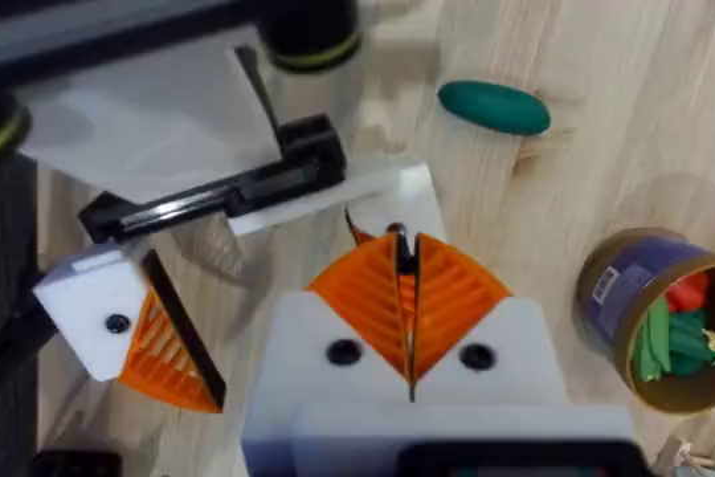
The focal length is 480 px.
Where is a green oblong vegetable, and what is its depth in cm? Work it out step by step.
Position in the image: (495, 106)
Opposite edges: (439, 90), (549, 122)
Size in the image = sqrt((549 - 439)^2 + (122 - 90)^2) = 115 px
True size ≈ 8.9 cm
Depth = focal length * true size / size in the image = 480 * 8.9 / 115 = 37.1 cm
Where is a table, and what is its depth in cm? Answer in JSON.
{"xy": [711, 121], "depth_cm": 42.8}
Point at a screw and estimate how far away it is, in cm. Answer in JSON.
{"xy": [403, 252], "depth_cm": 20.7}
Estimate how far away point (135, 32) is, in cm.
6.8
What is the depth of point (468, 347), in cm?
15.6
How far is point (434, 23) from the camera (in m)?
0.36
